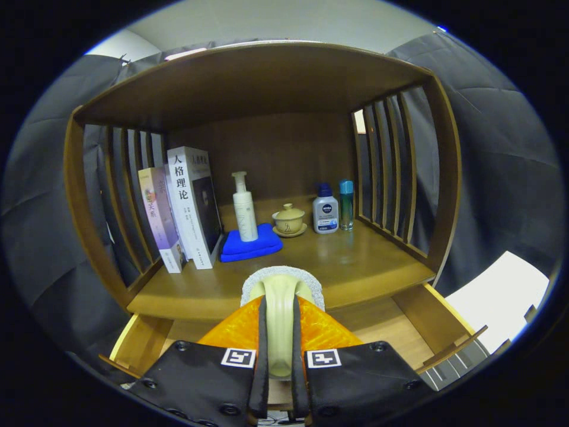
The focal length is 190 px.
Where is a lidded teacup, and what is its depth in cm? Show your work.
Location: (289, 221)
Opposite edges: (273, 221), (305, 218)
Span in pixels = √((305 − 273)² + (221 − 218)²) = 32 px
Actual span ≈ 7.9 cm
Depth = focal length × actual span / span in pixels = 190 × 7.9 / 32 = 46.9 cm
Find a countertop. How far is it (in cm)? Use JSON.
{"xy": [376, 267], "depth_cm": 31.1}
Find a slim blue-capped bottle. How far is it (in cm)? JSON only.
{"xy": [345, 204], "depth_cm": 47.5}
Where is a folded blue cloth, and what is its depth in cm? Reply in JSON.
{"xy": [251, 245], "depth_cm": 40.4}
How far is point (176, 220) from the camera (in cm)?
34.8
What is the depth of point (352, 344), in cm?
7.3
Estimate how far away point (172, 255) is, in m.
0.331
